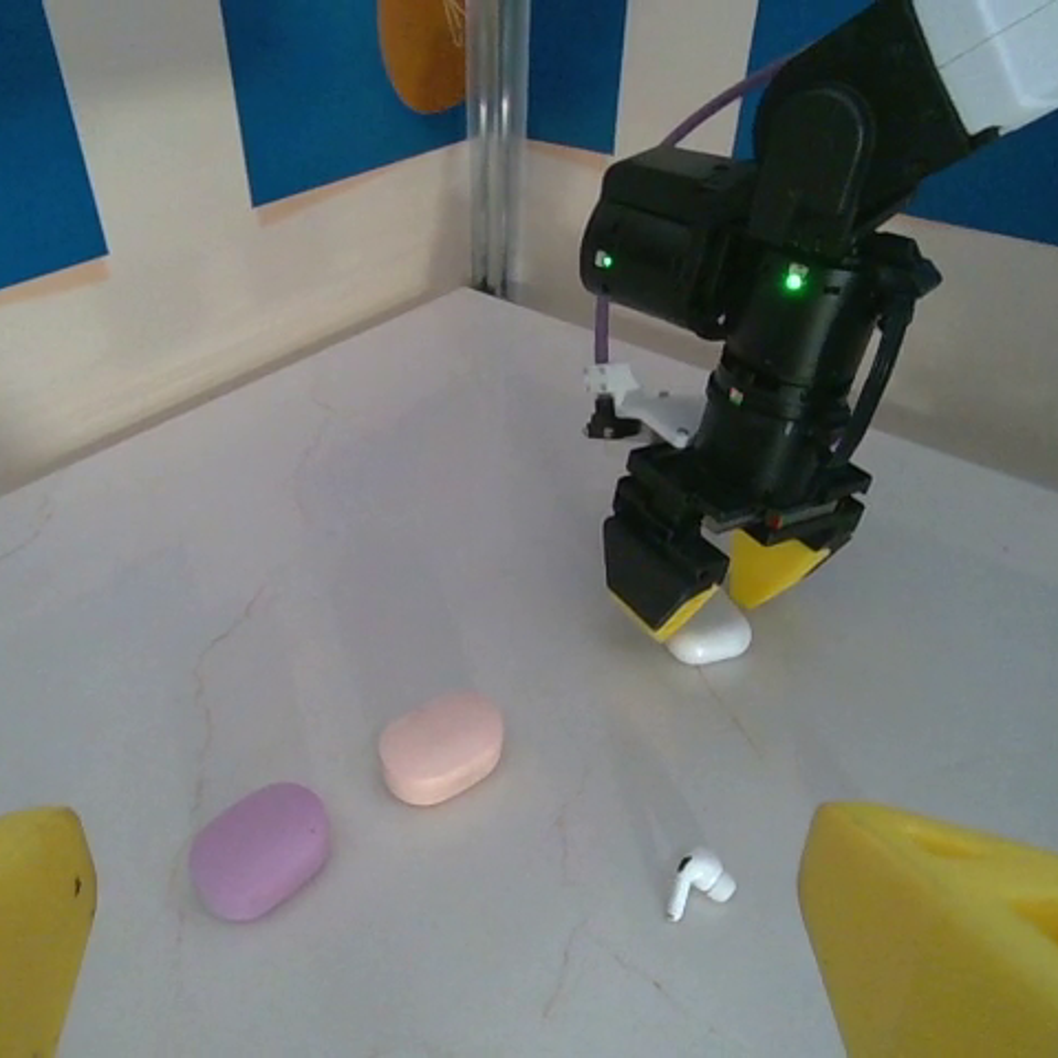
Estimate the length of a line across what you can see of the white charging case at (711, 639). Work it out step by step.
Actual size ≈ 4.0 cm
Opposite edges: (685, 665), (739, 613)
Size in pixels = √((739 − 685)² + (665 − 613)²) = 75 px
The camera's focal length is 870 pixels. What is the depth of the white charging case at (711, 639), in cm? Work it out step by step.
Distance from the camera = focal length × actual size / size in pixels = 870 × 4.0 / 75 = 46.4 cm
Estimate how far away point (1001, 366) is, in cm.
62.2
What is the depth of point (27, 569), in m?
0.53
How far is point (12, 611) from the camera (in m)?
0.50
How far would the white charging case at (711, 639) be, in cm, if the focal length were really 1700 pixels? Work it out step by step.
Distance from the camera = focal length × actual size / size in pixels = 1700 × 4.0 / 75 = 90.7 cm
